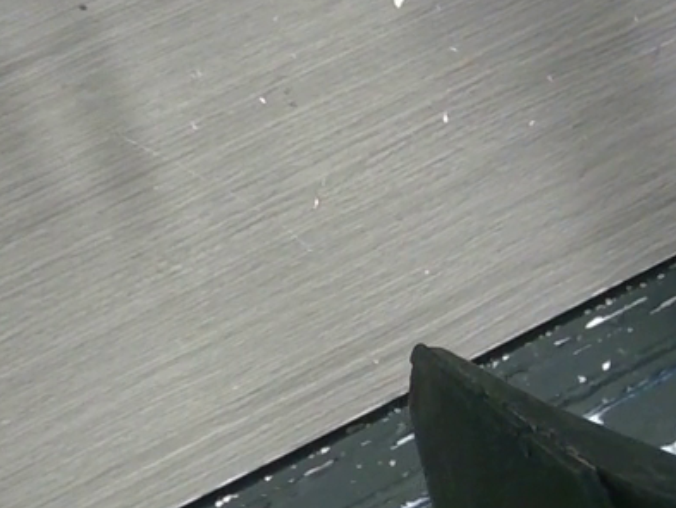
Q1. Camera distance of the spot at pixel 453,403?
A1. 128 millimeters

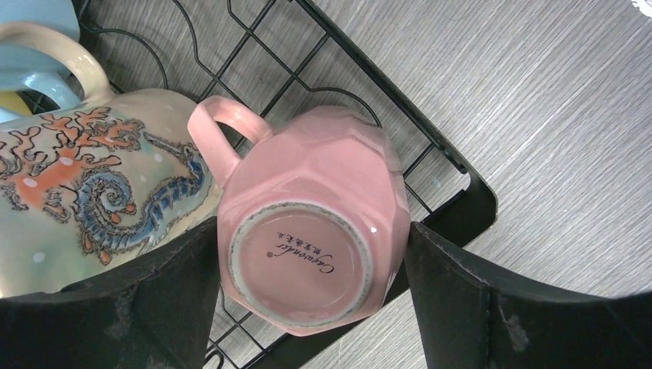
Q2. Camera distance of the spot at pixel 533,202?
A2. 224 millimeters

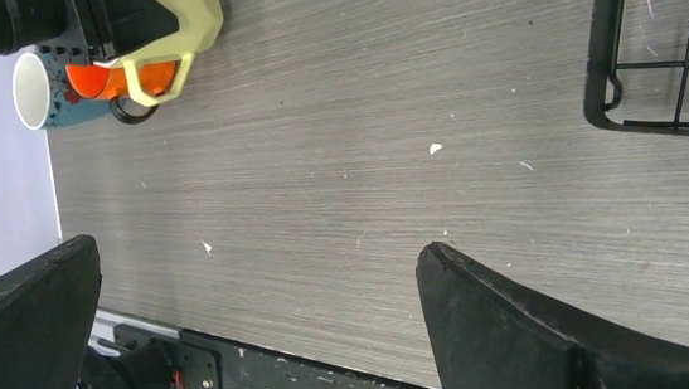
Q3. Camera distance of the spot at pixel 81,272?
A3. 125 millimeters

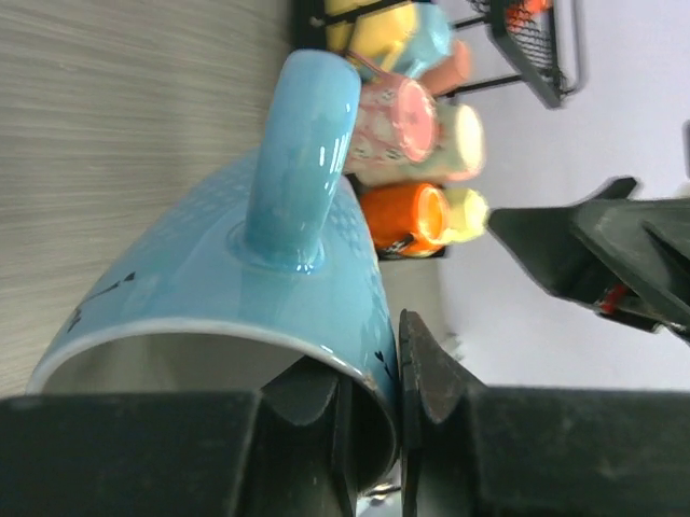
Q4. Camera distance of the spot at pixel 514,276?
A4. 796 millimeters

